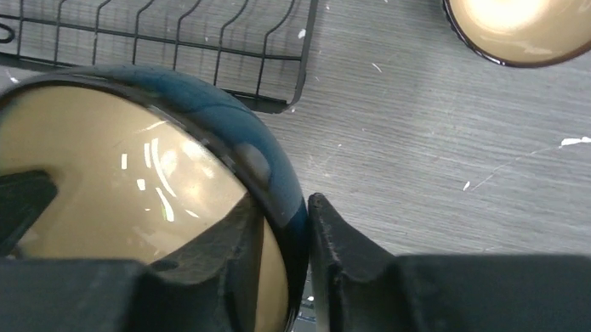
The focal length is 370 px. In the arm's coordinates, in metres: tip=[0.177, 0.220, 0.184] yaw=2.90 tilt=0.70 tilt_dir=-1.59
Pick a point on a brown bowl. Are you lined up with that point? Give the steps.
Brown bowl: at (538, 2)
Where the gripper would land if lowered straight down: (324, 138)
Gap right in the picture ≈ 0.148 m
Gap up in the picture ≈ 0.101 m
Picture right, in the arm's axes = (cos(yaw), sin(yaw)) = (cos(2.90), sin(2.90)) = (-0.971, 0.239)
Picture up, in the arm's axes = (-sin(yaw), cos(yaw)) = (-0.239, -0.971)
Move = gap right × picture right + gap up × picture up = 0.148 × (-0.971, 0.239) + 0.101 × (-0.239, -0.971) = (-0.168, -0.063) m
New position = tip + move = (0.177, 0.220) + (-0.168, -0.063) = (0.009, 0.157) m
Distance to move = √((-0.168)² + (-0.063)²) = 0.179 m
Lined up (within 0.02 m)? 0.179 ≥ 0.02, so no
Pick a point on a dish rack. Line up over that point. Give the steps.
Dish rack: at (202, 11)
Where the gripper would land if lowered straight down: (324, 138)
Gap right in the picture ≈ -0.101 m
Gap up in the picture ≈ 0.105 m
Picture right, in the arm's axes = (cos(yaw), sin(yaw)) = (cos(2.90), sin(2.90)) = (-0.971, 0.239)
Picture up, in the arm's axes = (-sin(yaw), cos(yaw)) = (-0.239, -0.971)
Move = gap right × picture right + gap up × picture up = -0.101 × (-0.971, 0.239) + 0.105 × (-0.239, -0.971) = (0.073, -0.126) m
New position = tip + move = (0.177, 0.220) + (0.073, -0.126) = (0.250, 0.094) m
Distance to move = √(0.073² + (-0.126)²) = 0.146 m
Lined up before the move (within 0.02 m)? 0.146 ≥ 0.02, so no
